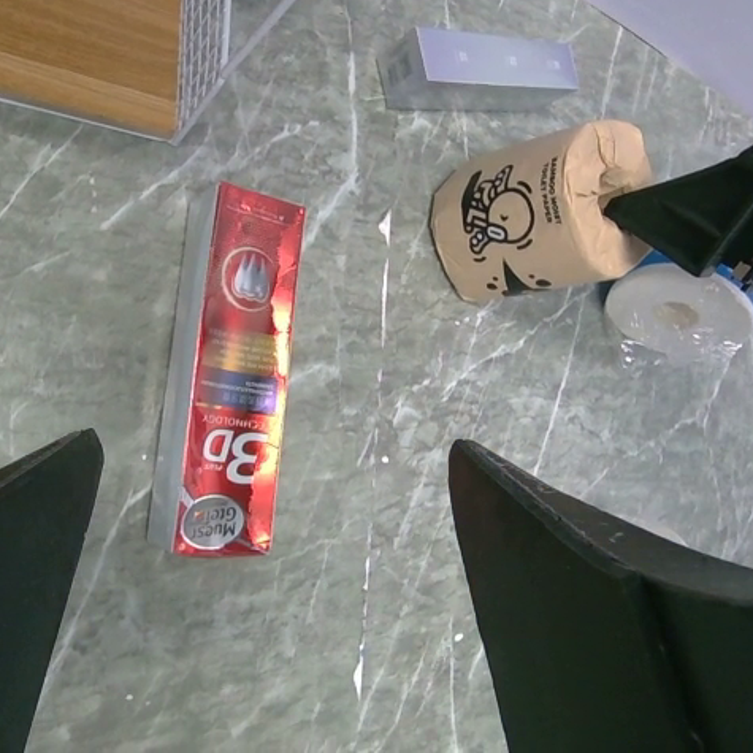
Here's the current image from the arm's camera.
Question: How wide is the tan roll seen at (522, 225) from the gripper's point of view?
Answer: Approx. 11.6 cm.

